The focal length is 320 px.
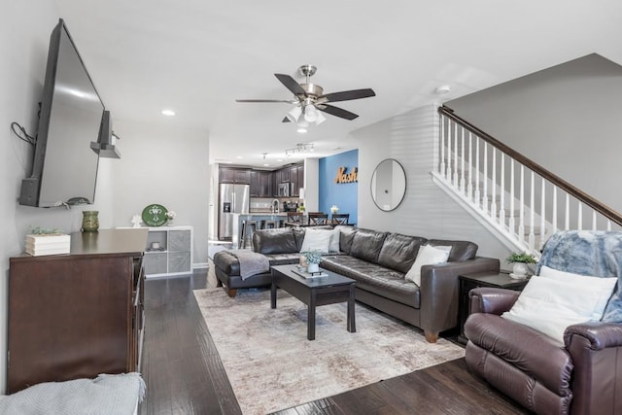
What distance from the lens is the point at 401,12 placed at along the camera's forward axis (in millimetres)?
2211

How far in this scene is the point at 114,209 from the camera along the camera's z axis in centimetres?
525

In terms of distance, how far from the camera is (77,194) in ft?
7.27

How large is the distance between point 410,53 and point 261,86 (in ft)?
5.34

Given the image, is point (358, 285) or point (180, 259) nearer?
point (358, 285)

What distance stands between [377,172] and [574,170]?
256 centimetres

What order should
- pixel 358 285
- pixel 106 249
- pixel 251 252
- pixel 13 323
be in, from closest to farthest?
pixel 13 323
pixel 106 249
pixel 358 285
pixel 251 252

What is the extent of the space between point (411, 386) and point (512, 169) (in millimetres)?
2581

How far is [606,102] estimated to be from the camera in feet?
11.2

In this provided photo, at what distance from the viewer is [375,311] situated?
12.2ft

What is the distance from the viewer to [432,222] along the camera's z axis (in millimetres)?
4340

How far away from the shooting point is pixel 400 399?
81.4 inches

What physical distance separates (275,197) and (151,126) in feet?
19.7

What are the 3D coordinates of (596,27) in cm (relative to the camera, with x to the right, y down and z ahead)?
(210, -133, 237)

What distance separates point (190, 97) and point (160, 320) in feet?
8.65

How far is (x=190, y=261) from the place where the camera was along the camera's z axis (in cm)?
545

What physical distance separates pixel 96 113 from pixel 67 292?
153 cm

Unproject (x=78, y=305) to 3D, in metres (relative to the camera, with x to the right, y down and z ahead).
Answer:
(-1.08, 0.46, 1.49)

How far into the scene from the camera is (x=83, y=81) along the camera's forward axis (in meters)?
2.02

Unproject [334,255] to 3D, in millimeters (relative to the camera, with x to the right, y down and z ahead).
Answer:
(372, 744, 5016)

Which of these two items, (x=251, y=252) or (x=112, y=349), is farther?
(x=251, y=252)

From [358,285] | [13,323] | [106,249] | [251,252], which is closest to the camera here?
[13,323]

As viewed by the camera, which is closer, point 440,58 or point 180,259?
point 440,58
